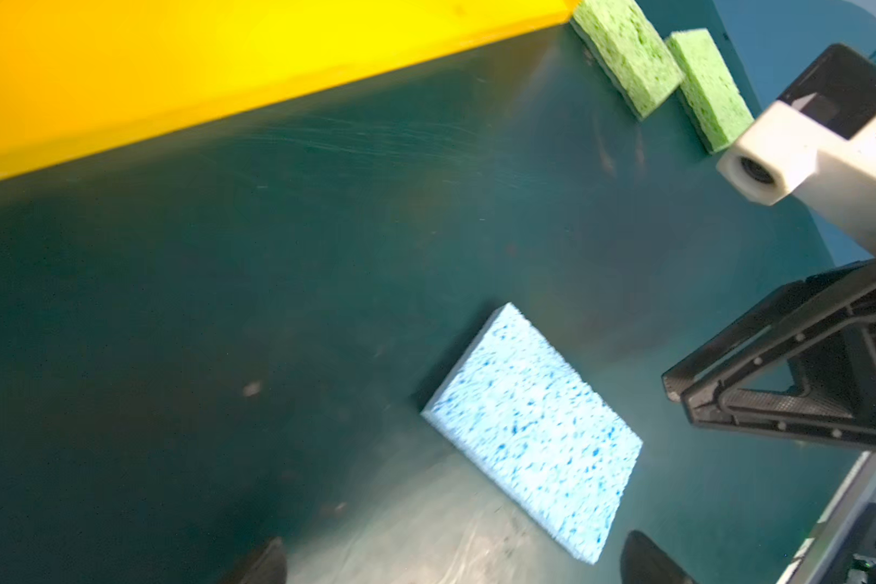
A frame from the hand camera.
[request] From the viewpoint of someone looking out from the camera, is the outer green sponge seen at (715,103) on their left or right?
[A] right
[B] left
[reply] A
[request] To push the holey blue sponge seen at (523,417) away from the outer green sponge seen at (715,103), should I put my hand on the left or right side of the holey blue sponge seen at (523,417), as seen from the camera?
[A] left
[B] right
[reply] B
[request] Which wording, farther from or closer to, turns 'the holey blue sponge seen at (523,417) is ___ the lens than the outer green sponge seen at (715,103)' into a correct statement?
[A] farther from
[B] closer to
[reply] B
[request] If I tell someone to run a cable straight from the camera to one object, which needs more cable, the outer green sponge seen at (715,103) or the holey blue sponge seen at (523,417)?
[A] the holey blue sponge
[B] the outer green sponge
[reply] B
